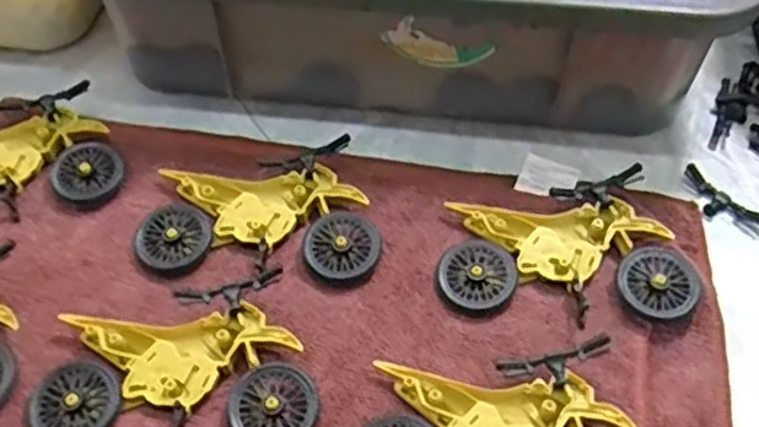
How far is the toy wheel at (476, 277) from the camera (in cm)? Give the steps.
Edge pixels: (435, 277), (518, 277)
Physical span ≈ 4.0 cm
Apparent span = 518 − 435 = 83 px
Focal length ≈ 750 px
Depth = focal length × physical span / apparent span = 750 × 4.0 / 83 = 36.1 cm
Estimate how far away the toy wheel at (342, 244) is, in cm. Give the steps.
Edge pixels: (301, 248), (382, 248)
Physical span ≈ 4.0 cm
Apparent span = 382 − 301 = 81 px
Depth = focal length × physical span / apparent span = 750 × 4.0 / 81 = 37.0 cm
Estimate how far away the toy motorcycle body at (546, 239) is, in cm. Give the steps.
Edge pixels: (444, 202), (674, 238)
Physical span ≈ 11.4 cm
Apparent span = √((674 − 444)² + (238 − 202)²) = 233 px
Depth = focal length × physical span / apparent span = 750 × 11.4 / 233 = 36.7 cm
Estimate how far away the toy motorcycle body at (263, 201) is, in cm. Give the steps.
Edge pixels: (185, 200), (365, 195)
Physical span ≈ 9.2 cm
Apparent span = √((365 − 185)² + (200 − 195)²) = 180 px
Depth = focal length × physical span / apparent span = 750 × 9.2 / 180 = 38.3 cm
